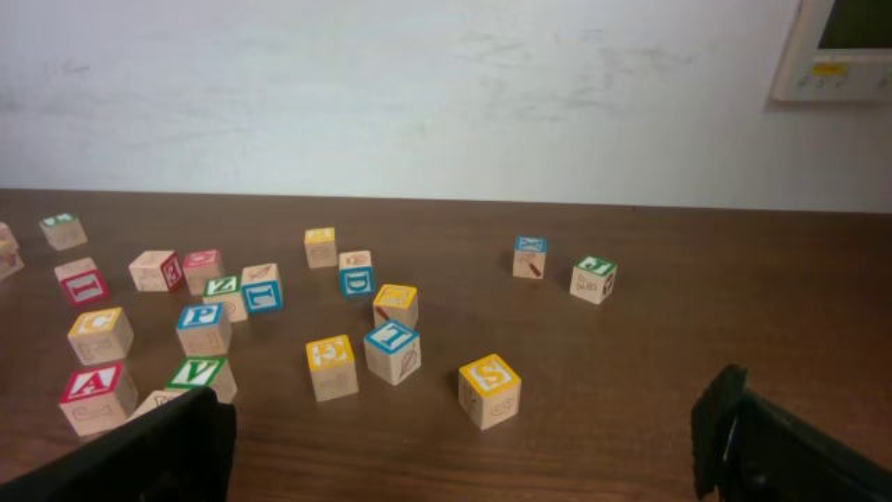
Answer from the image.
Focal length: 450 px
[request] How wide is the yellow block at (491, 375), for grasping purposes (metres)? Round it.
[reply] Something like 0.03 metres.
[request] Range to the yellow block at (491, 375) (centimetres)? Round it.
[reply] It's 30 centimetres away.
